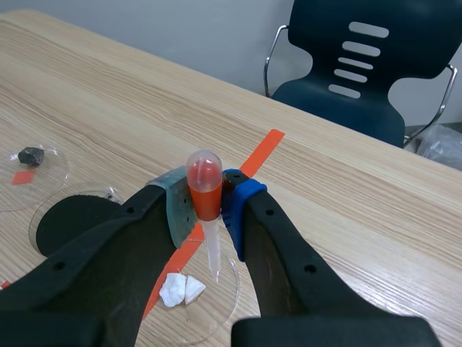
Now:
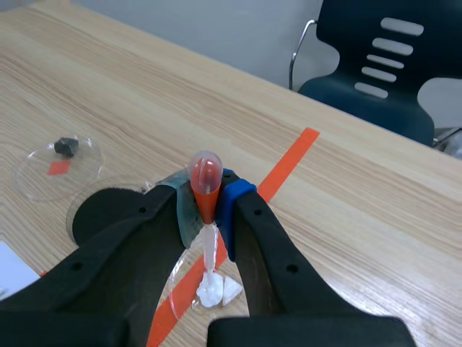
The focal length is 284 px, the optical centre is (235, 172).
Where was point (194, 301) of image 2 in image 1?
[158, 301]
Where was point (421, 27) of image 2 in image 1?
[387, 31]
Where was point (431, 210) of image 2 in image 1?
[389, 203]
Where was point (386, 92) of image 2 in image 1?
[358, 93]
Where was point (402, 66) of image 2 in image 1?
[371, 67]
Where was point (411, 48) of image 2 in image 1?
[378, 50]
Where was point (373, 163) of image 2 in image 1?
[335, 161]
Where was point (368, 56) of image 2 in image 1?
[339, 59]
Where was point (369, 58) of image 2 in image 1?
[340, 61]
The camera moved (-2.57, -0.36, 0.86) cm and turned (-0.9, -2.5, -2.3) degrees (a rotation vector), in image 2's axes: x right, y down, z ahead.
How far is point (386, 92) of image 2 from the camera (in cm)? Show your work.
Same point in image 1: (358, 93)
Lens distortion: small
With the camera's turn undone = (358, 93) rotated by (0.9, 2.5, 2.3) degrees = (377, 92)
Disparity in x = 377 - 386 = -9 px, too small to triangulate
Estimated depth ~ 89.9 cm
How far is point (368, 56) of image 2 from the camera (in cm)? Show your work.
Same point in image 1: (339, 59)
Lens distortion: small
With the camera's turn undone = (339, 59) rotated by (0.9, 2.5, 2.3) degrees = (359, 56)
Disparity in x = 359 - 368 = -9 px, too small to triangulate
Estimated depth ~ 84.4 cm
